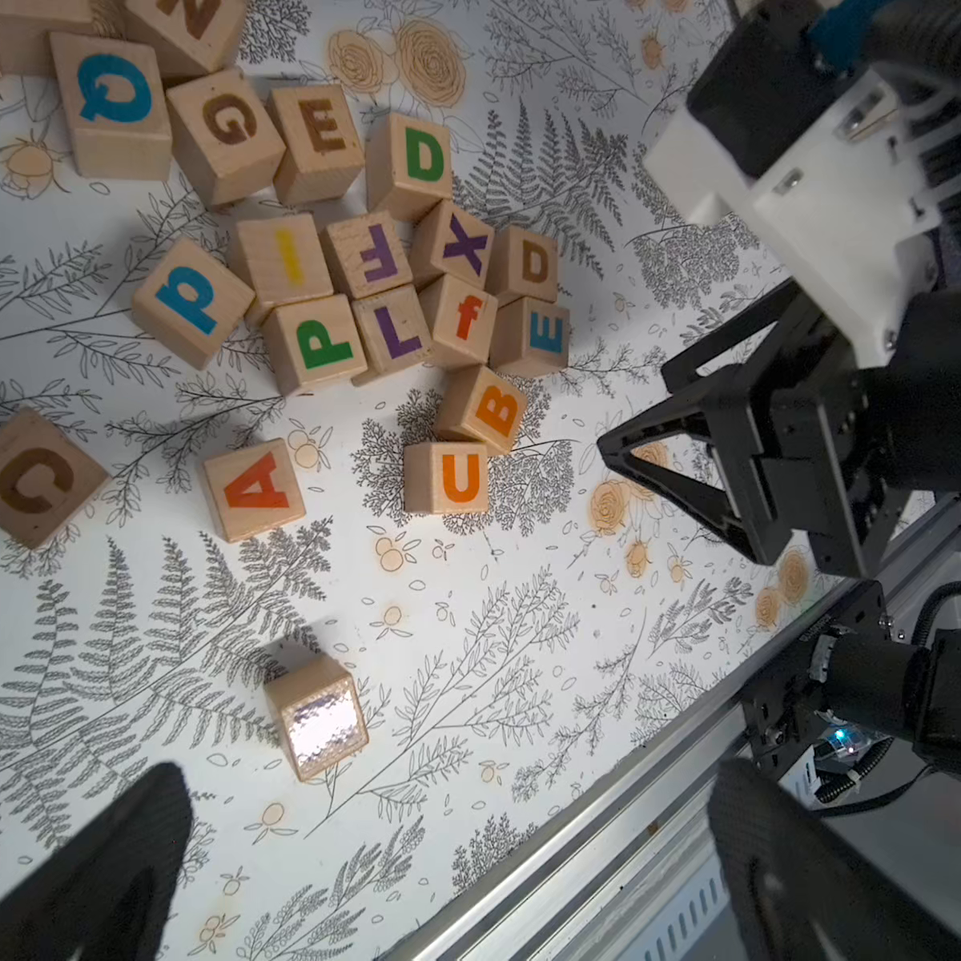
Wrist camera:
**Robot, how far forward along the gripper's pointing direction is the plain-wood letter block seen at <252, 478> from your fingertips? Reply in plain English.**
It's 0.111 metres.

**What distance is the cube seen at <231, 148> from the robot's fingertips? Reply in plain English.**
I'd put it at 0.203 metres.

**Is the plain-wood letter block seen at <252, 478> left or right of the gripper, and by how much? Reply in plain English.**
It comes to 0.069 metres left.

